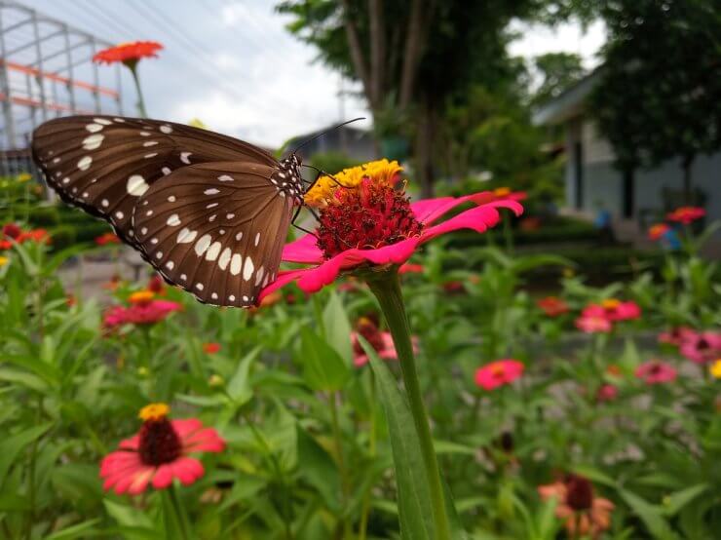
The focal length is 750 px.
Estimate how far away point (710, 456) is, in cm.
21.9
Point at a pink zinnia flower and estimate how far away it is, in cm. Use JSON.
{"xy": [375, 226], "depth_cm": 12.5}
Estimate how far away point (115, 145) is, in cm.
14.4
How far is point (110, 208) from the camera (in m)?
0.148
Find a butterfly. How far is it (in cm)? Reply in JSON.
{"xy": [178, 197], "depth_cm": 14.9}
